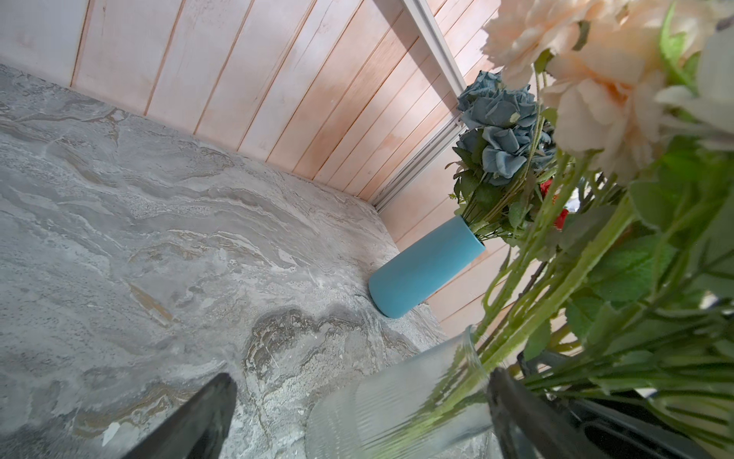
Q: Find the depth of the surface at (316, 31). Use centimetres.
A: 43.3 cm
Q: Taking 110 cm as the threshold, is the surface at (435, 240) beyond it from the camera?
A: no
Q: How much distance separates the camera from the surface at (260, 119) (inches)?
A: 19.5 in
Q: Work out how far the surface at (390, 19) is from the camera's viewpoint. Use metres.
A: 0.472 m
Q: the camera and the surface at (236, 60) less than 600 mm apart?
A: yes
